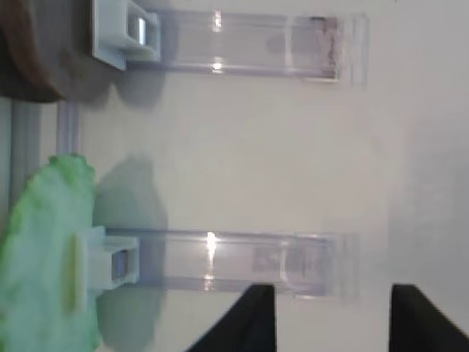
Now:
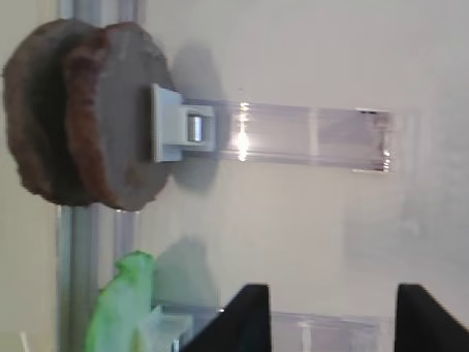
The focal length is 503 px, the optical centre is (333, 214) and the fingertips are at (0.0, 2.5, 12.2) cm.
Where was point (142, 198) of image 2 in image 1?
[78, 91]
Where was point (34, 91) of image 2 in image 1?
out of view
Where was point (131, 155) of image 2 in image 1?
[66, 38]
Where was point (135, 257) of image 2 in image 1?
[73, 159]
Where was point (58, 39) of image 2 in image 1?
out of view
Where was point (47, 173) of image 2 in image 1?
out of view
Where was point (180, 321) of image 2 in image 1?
[125, 242]
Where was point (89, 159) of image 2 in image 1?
[17, 22]
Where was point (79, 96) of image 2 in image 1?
out of view
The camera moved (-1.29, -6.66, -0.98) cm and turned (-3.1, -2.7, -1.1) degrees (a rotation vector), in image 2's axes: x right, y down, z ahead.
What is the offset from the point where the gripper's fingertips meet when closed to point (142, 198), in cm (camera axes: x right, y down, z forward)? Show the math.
Match in image 1: (78, 91)
Lens distortion: small
Corrected for the turn = (78, 91) rotated by (3.1, 2.7, 1.1) degrees = (106, 60)
Disparity in y = 60 - 198 = -138 px
Pixels from centre = 60 - 214 = -154 px
Depth = (focal length * move down - pixels from centre * move ahead) / disparity = (503 * (-6.66) - (-154) * (-0.98)) / (-138) = (-3349.98 - 150.92) / (-138) = -3500.9 / (-138) = 25.4 cm
Right of the camera = (x - centre x) * depth / focal length = (142 - 333) * 25.4 / 503 = -9.6 cm
Down from the camera = (y - centre y) * depth / focal length = (198 - 214) * 25.4 / 503 = -0.8 cm
From the fingertips = (right, down, depth) - fingertips = (-9.6, -0.8, 25.4) - (0.0, 2.5, 12.2) = (-9.6, -3.3, 13.2) cm
Between the fingers? no
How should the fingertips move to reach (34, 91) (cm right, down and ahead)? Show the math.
Match in image 1: out of view, so can't triangulate
Depth by eye ≈ 21.4 cm
Right of the camera = (x - centre x) * depth / focal length = (34 - 333) * 21.4 / 503 = -12.7 cm
Down from the camera = (y - centre y) * depth / focal length = (91 - 214) * 21.4 / 503 = -5.2 cm
From the fingertips = (right, down, depth) - fingertips = (-12.7, -5.2, 21.4) - (0.0, 2.5, 12.2) = (-12.7, -7.7, 9.2) cm
Between the fingers? no
